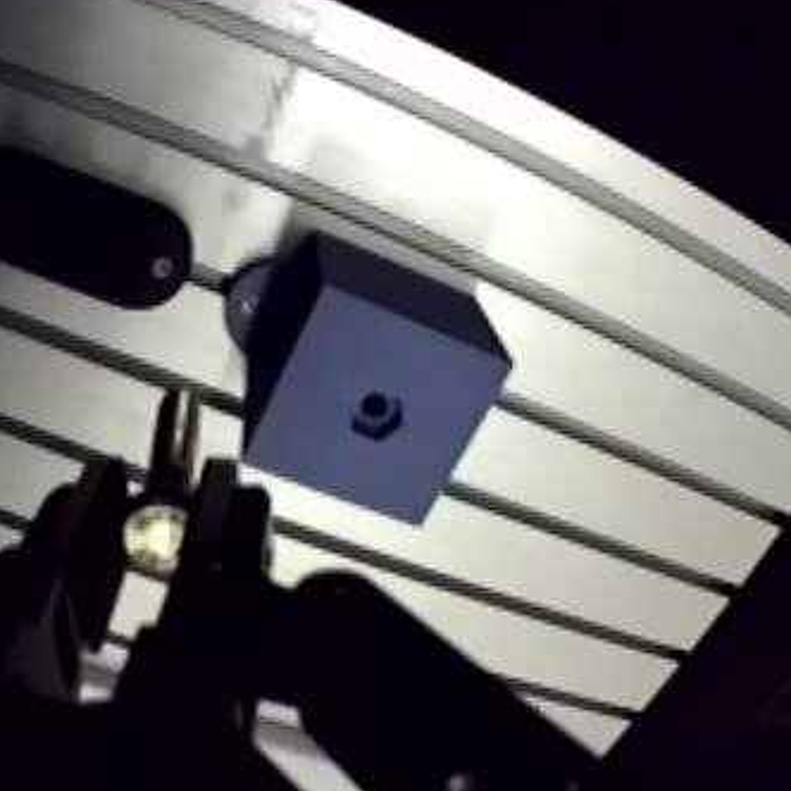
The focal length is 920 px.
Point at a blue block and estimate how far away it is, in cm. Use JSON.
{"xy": [377, 358], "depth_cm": 31.8}
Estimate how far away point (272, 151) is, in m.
0.350
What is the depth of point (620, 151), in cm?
35.6
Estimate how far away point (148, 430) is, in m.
0.401
